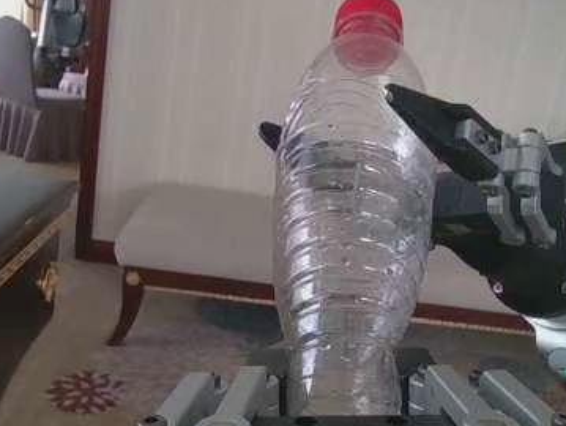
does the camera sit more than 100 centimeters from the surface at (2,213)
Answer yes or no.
No.

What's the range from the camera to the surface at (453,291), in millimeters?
2124 millimeters.

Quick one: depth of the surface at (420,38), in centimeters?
246.8 centimeters.

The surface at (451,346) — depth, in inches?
91.7 inches.

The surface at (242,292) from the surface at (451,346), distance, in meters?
0.862 meters.

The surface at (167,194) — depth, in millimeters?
2433 millimeters.

